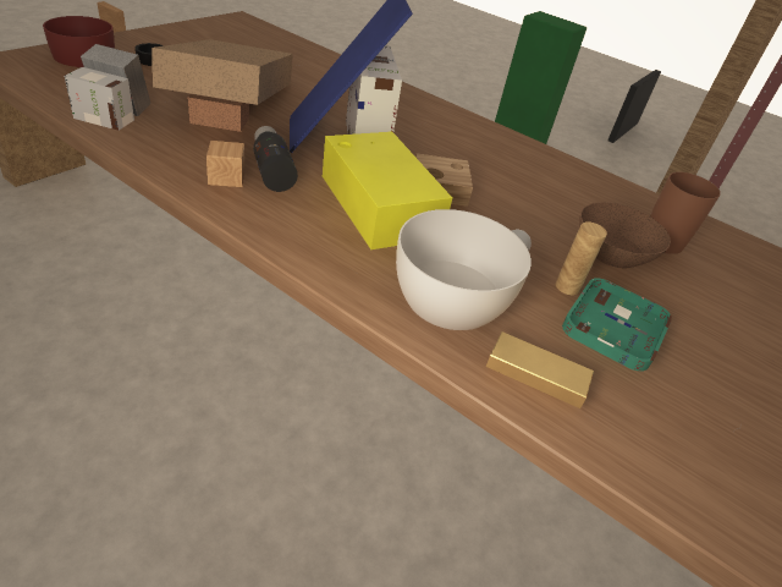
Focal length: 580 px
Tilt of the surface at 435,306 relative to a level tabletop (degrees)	78
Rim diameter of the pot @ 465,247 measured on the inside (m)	0.129
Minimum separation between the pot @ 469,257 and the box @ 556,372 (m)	0.015
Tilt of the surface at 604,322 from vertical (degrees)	90
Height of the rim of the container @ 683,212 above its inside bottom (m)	0.084
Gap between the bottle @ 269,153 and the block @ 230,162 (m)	0.013
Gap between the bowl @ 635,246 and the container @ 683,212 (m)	0.006
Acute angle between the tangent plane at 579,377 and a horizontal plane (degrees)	0
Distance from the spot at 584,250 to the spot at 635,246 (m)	0.166
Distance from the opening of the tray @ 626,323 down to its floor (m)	0.011
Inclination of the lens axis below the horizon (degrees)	40
